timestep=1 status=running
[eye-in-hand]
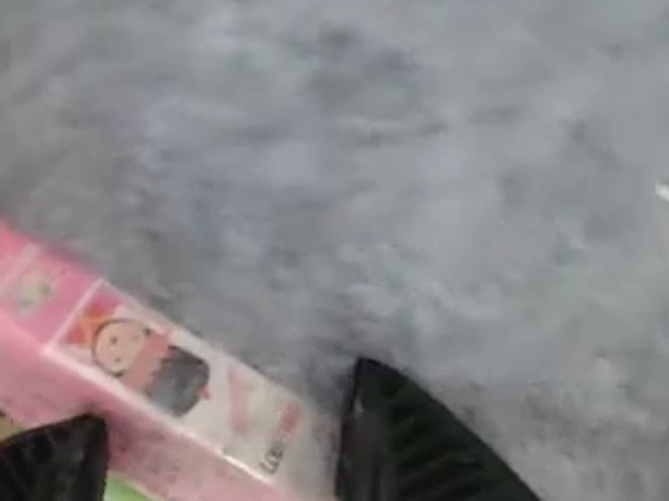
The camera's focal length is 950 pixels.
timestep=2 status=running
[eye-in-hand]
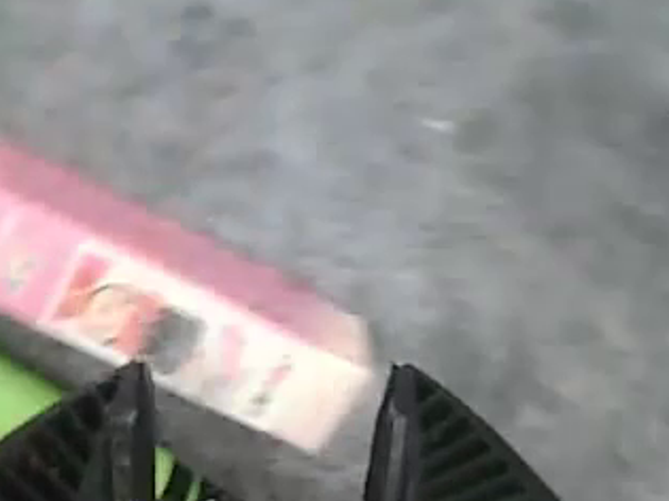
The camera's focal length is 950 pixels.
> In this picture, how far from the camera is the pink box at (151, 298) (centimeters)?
From the lens, the pink box at (151, 298) is about 12.4 cm away.
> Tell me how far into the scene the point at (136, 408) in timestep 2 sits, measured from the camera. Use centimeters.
The distance between the lens and the point at (136, 408) in timestep 2 is 12.0 cm.
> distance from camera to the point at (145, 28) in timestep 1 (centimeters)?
The distance between the camera and the point at (145, 28) in timestep 1 comes out to 11.2 cm.
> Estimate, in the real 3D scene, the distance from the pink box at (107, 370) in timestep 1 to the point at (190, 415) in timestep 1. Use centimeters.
The straight-line distance between the pink box at (107, 370) in timestep 1 and the point at (190, 415) in timestep 1 is 1.3 cm.
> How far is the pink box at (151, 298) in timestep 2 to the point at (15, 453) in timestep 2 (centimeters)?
Straight-line distance, the pink box at (151, 298) in timestep 2 to the point at (15, 453) in timestep 2: 2.8 cm.
